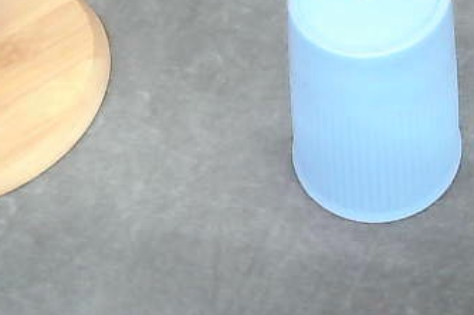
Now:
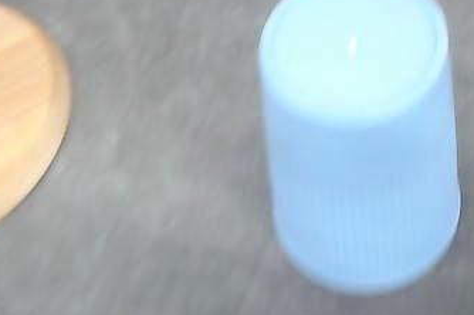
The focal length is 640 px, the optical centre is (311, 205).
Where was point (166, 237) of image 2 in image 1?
[197, 181]
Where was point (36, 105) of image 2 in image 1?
[76, 66]
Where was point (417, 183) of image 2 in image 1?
[423, 117]
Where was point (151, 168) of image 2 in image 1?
[181, 121]
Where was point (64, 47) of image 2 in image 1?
[98, 16]
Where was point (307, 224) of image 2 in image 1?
[326, 159]
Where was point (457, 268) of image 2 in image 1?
[458, 204]
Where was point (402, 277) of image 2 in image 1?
[409, 211]
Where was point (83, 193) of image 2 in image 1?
[120, 144]
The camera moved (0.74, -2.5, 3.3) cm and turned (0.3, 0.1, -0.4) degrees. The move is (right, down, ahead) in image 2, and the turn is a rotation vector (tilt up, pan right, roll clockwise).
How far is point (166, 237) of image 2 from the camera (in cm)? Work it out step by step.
Match in image 1: (197, 181)
Lens distortion: small
Corrected for the turn = (197, 181) rotated by (-0.3, -0.1, 0.4) degrees = (196, 184)
Parallax in y = 184 - 237 = -53 px
Pixels from centre = 184 - 205 = -21 px
Depth = (focal length * move down - pixels from centre * move ahead) / parallax = (640 * (-2.5) - (-21) * 3.3) / (-53) = (-1600 - (-69.3)) / (-53) = -1530.7 / (-53) = 28.9 cm
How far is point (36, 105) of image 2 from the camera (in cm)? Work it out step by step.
Match in image 1: (76, 66)
Lens distortion: small
Corrected for the turn = (76, 66) rotated by (-0.3, -0.1, 0.4) degrees = (76, 68)
Parallax in x = 76 - 36 = 40 px
Pixels from centre = 76 - 311 = -235 px
Depth = (focal length * move right - pixels from centre * move ahead) / parallax = (640 * 0.74 - (-235) * 3.3) / 40 = (473.6 - (-775.5)) / 40 = 1249.1 / 40 = 31.2 cm
